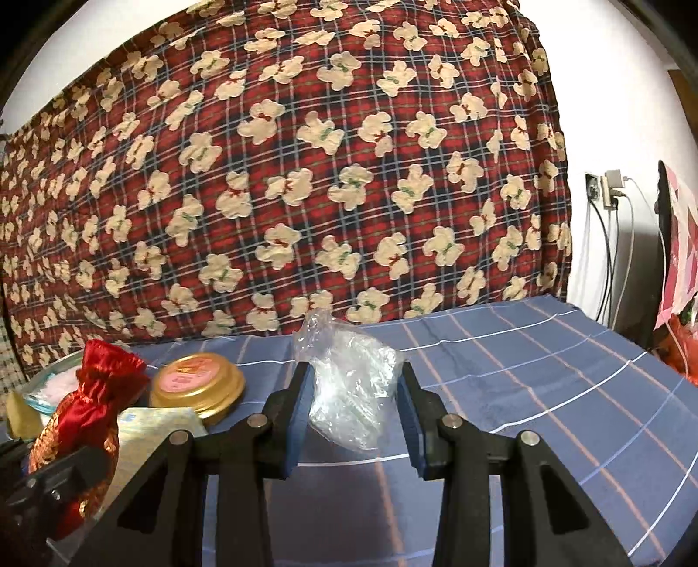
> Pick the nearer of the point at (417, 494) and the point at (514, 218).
the point at (417, 494)
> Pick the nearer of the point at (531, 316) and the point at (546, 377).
the point at (546, 377)
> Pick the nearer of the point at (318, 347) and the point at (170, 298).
the point at (318, 347)
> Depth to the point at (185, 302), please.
41.5 centimetres
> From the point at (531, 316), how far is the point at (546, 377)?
19.6 centimetres
